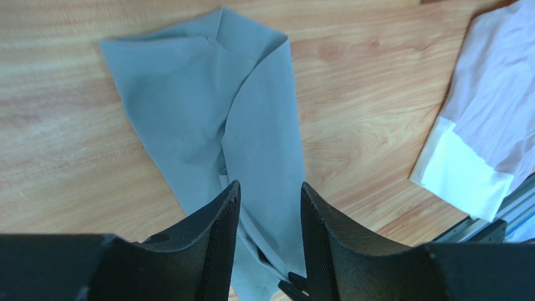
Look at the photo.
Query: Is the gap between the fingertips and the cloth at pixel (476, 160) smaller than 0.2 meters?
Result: No
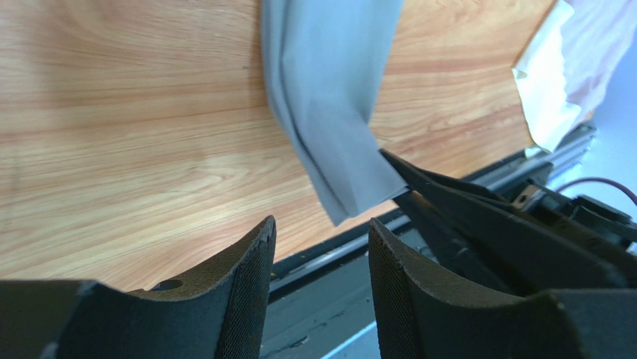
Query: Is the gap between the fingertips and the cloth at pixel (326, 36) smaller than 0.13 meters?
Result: Yes
